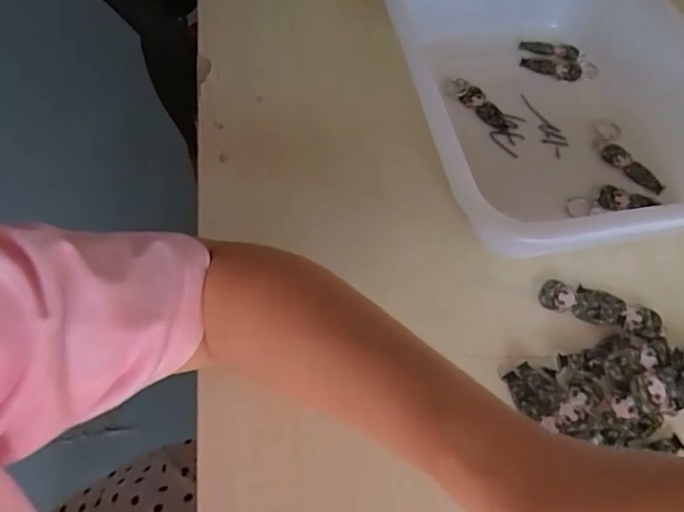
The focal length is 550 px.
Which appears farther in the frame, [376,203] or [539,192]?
[376,203]

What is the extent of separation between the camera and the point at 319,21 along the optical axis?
3.668 feet

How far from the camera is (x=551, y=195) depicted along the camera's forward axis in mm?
437

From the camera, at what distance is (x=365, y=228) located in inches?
20.63

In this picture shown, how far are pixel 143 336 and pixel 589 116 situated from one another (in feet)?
1.363

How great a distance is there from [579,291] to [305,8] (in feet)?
3.060

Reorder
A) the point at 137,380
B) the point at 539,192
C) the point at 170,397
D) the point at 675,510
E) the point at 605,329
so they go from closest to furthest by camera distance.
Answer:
1. the point at 675,510
2. the point at 137,380
3. the point at 605,329
4. the point at 539,192
5. the point at 170,397

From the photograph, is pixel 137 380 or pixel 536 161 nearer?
pixel 137 380

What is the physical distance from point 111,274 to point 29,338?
0.043 metres

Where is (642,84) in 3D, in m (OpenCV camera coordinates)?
(0.276, -0.157, 0.474)

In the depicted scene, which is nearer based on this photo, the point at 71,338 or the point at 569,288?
the point at 71,338

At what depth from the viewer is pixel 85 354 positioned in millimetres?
261

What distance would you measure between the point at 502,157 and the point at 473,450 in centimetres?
35.0

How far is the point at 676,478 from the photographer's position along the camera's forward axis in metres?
0.132

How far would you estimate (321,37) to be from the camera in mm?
1157

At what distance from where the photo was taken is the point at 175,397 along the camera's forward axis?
1.070 m

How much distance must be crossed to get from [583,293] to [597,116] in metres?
0.194

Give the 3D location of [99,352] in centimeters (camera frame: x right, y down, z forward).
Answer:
(-10.9, 4.3, 26.3)

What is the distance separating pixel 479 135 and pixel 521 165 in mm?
47

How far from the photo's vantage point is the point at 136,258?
0.276m

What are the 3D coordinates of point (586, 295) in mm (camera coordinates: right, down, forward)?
(174, 27, 381)

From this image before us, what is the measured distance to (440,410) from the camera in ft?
0.579

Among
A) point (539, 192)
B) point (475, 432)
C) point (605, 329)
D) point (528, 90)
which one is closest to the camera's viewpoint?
point (475, 432)
